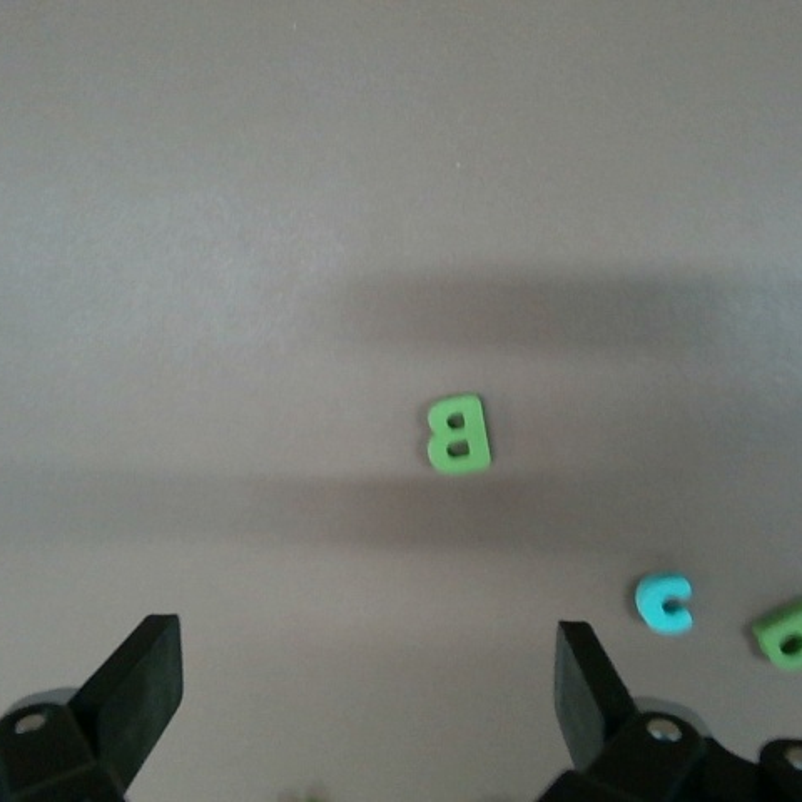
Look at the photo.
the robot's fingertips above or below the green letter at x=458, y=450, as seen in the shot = below
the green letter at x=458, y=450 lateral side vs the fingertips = right
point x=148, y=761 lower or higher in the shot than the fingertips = lower
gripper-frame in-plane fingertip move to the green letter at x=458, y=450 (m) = right by 0.031, then up by 0.033
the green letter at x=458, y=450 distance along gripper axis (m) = 0.123
